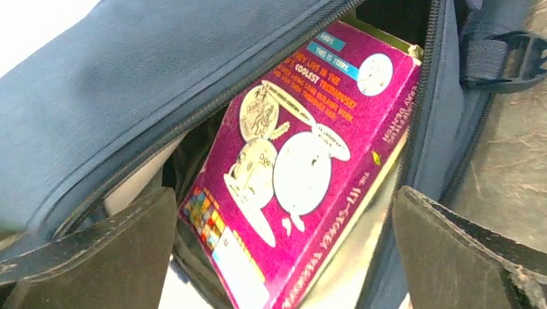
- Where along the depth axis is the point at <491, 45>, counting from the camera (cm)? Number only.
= 20.8
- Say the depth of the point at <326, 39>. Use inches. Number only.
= 9.6
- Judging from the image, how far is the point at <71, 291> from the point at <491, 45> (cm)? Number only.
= 21.9
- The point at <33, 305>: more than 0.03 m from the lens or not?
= Yes.
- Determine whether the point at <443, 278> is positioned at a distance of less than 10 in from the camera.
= Yes.
